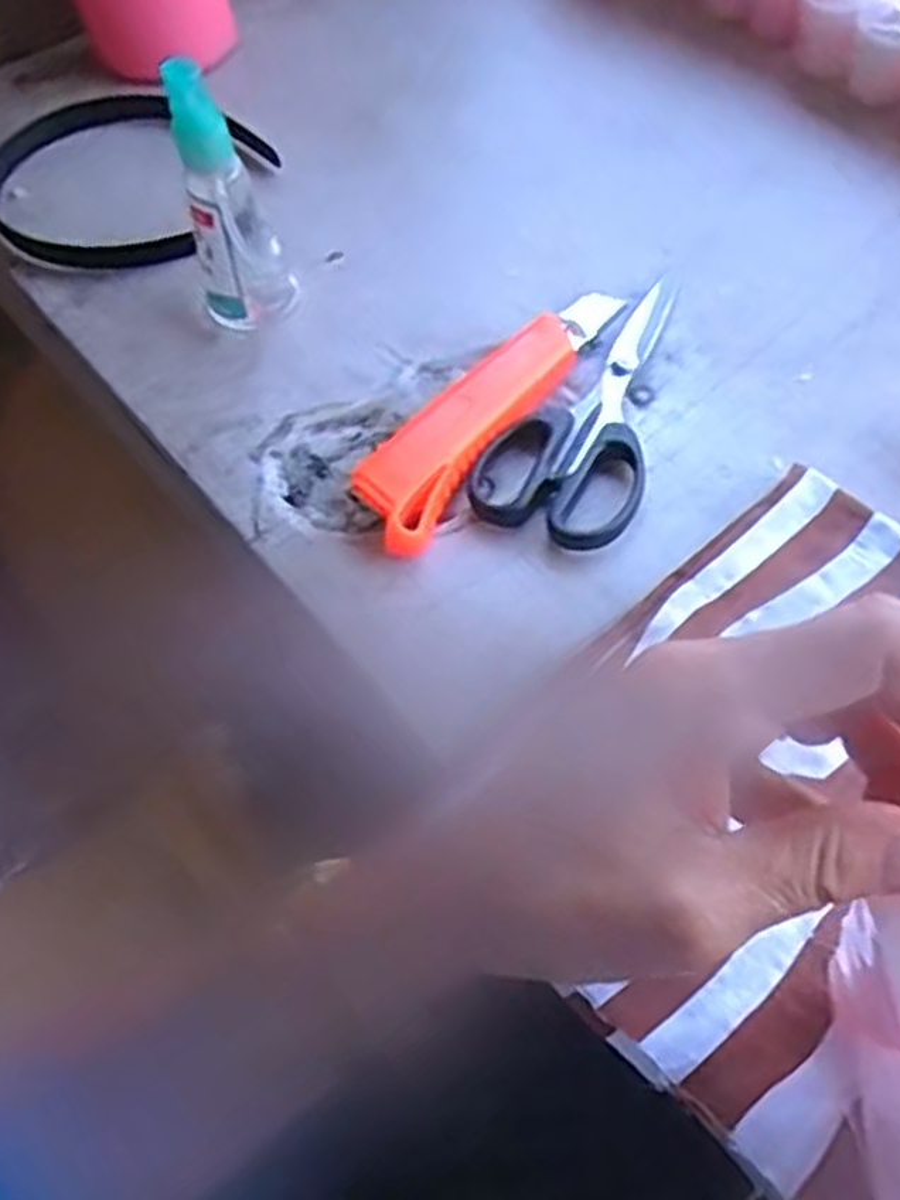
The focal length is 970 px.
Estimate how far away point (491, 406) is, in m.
0.374
